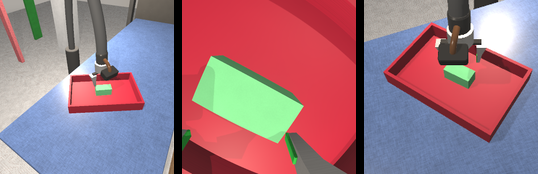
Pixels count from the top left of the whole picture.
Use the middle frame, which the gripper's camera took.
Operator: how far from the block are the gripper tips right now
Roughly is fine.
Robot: 3 cm
